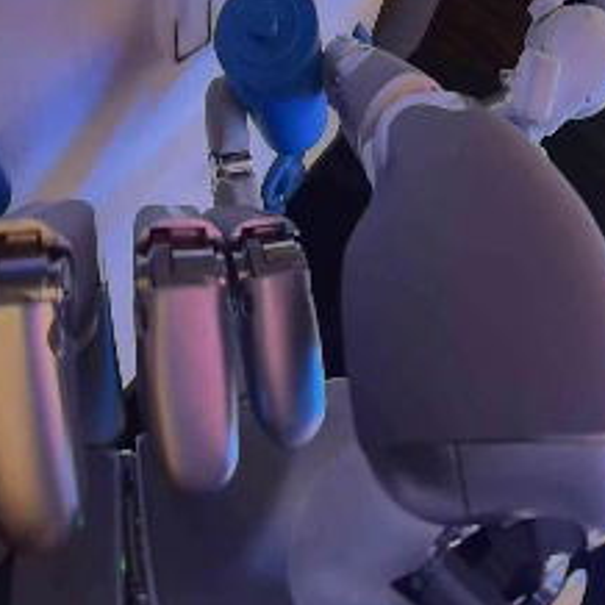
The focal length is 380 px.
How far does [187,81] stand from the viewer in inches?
6.10

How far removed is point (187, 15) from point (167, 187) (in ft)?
0.303

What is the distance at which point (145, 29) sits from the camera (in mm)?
114

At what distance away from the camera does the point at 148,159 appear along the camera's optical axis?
0.545 ft

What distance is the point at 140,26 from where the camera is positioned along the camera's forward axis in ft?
0.366

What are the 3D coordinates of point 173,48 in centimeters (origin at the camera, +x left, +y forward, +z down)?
(5.0, 12.0, -7.3)

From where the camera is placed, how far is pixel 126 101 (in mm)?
131

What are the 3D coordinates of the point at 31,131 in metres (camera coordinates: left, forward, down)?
(0.092, 0.101, -0.039)

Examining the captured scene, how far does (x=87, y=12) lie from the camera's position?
90mm

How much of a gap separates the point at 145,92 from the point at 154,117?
15mm

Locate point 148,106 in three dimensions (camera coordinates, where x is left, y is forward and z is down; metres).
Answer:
(0.068, 0.143, -0.064)

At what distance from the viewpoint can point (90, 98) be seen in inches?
4.49

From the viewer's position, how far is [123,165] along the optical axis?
6.01 inches

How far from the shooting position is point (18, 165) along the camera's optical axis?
0.103m
